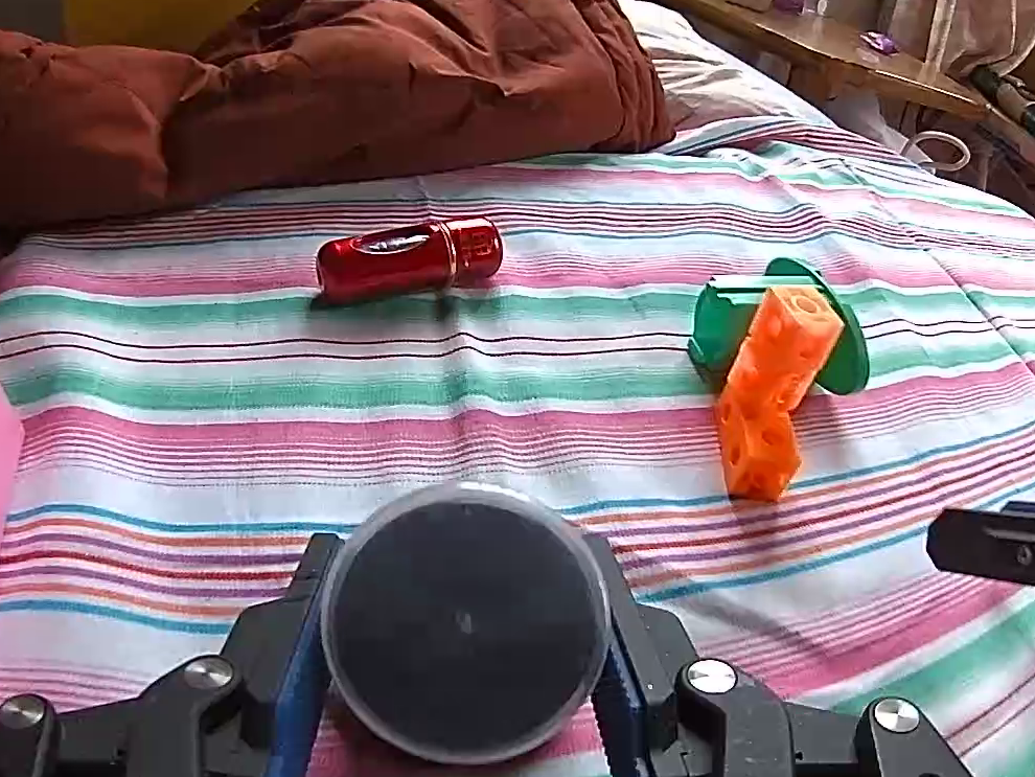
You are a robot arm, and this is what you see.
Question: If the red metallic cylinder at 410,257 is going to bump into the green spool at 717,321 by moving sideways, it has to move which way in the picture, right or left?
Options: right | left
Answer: right

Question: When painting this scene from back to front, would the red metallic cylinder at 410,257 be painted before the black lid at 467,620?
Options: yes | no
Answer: yes

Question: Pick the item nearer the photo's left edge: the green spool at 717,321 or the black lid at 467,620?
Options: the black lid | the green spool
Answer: the black lid

